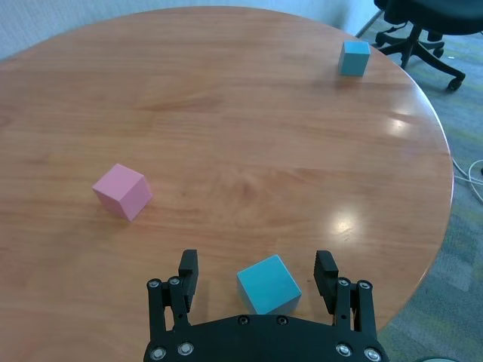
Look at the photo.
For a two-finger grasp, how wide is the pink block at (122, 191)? Around 1.7 in.
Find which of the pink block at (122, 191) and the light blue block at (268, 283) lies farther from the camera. The pink block.
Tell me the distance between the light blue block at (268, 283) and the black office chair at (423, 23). Around 63.5 in.
